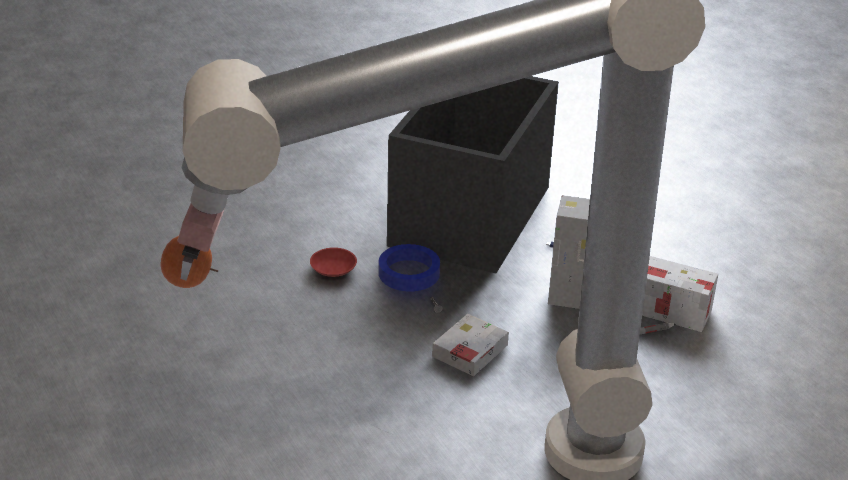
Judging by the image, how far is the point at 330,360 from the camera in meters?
2.053

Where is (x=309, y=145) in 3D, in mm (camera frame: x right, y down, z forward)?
(-221, -182, 2591)

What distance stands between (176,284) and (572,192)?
3.430 ft

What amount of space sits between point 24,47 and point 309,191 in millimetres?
860

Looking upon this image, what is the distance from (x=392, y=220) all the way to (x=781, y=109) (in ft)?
3.146

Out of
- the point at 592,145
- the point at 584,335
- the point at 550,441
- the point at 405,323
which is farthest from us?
the point at 592,145

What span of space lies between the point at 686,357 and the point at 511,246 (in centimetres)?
38.5

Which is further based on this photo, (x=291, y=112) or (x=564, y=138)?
(x=564, y=138)

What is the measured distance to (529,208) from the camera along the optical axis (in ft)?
7.797

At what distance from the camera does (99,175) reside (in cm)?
247.8

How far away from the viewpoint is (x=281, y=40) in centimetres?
296.8

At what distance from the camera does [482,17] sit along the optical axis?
149.4 cm

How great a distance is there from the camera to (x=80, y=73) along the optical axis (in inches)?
110.67

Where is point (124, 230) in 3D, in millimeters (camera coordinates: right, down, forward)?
(-520, -16, 2331)

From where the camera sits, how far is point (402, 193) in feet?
7.351

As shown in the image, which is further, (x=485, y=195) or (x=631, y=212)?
(x=485, y=195)

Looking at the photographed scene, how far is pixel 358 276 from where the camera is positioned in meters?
2.237
